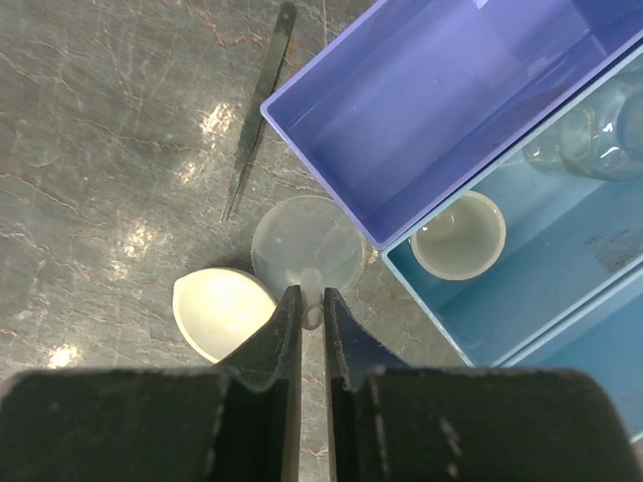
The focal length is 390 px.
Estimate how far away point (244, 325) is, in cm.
22.7
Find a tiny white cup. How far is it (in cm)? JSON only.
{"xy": [458, 245], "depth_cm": 20.0}
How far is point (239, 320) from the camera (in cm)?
22.7
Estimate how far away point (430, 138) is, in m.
0.218
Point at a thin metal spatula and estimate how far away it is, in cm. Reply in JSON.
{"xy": [284, 24], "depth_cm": 21.0}
